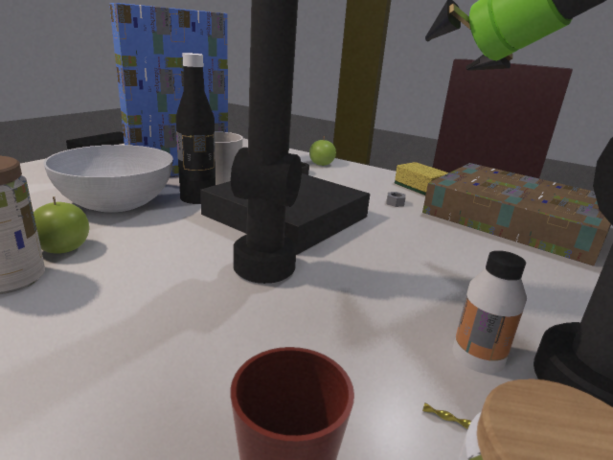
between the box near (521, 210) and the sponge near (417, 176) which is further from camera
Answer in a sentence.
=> Given the box near (521, 210) and the sponge near (417, 176), the farther one from the lens is the sponge.
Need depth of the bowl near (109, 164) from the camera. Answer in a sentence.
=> The camera is separated from the bowl near (109, 164) by 29.3 in.
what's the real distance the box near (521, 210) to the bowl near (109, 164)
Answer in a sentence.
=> From the box near (521, 210) to the bowl near (109, 164) it is 26.7 in.
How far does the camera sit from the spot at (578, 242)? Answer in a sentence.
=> The spot at (578, 242) has a depth from the camera of 24.0 in.
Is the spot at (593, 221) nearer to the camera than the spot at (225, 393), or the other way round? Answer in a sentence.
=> In the comparison between the spot at (225, 393) and the spot at (593, 221), the closer to the camera is the spot at (225, 393).
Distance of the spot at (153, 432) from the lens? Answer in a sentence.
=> The distance from the camera to the spot at (153, 432) is 12.2 in.
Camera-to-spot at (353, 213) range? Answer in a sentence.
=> Seen from the camera, the spot at (353, 213) lies at a depth of 26.5 in.
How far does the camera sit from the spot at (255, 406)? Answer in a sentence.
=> The spot at (255, 406) has a depth from the camera of 10.2 in.
